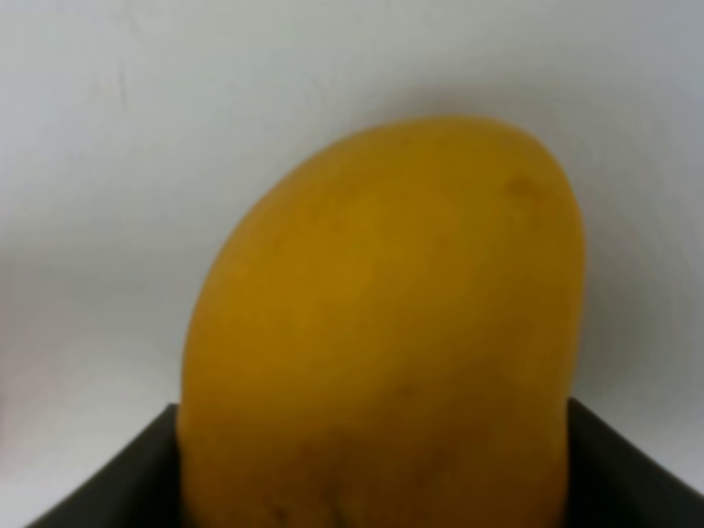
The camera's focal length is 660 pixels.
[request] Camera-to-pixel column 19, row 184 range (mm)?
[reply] 135 millimetres
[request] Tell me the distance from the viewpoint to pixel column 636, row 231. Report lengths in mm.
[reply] 122 millimetres
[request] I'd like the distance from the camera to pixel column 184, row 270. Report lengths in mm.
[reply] 136 millimetres
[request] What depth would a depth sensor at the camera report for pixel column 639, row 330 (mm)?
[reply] 128 millimetres
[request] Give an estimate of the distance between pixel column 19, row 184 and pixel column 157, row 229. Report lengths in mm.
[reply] 29 millimetres
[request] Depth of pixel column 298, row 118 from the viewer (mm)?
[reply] 124 millimetres
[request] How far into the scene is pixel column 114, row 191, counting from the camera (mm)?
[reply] 133 millimetres
